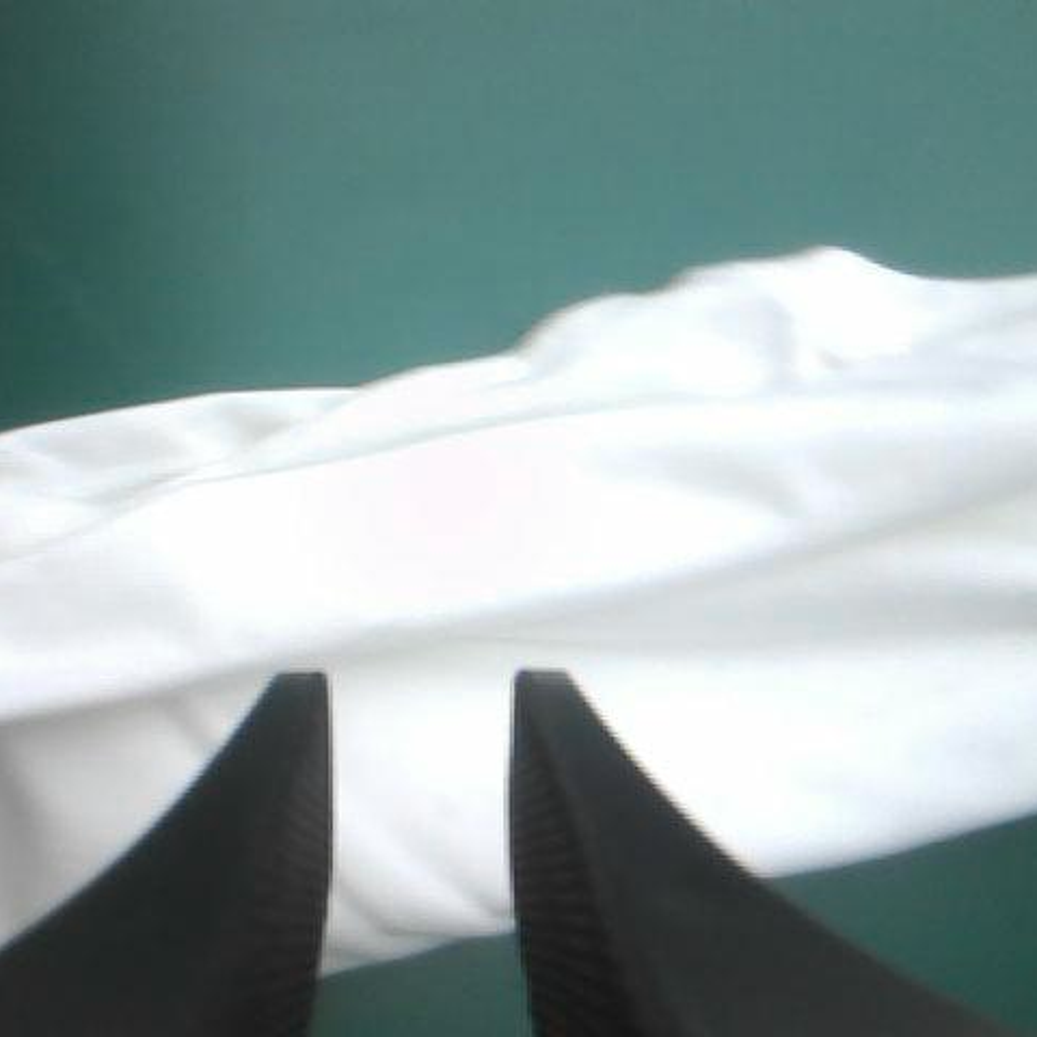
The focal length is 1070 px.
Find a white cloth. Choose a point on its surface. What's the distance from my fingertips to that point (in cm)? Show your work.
Where the fingertips would meet: pixel (433, 745), depth: about 12.0 cm
White cloth: pixel (796, 497), depth: about 27.1 cm
Ahead = object depth - fingertip depth = 27.1 - 12.0 = 15.1 cm
Right of the fingertips: about 9.4 cm
Down from the fingertips: about -2.3 cm
Distance = sqrt(ahead^2 + right^2 + down^2) = sqrt(15.1^2 + 9.4^2 + (-2.3)^2) = 17.9 cm
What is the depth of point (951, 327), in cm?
28.4
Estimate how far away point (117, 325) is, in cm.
26.0
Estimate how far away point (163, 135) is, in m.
0.269
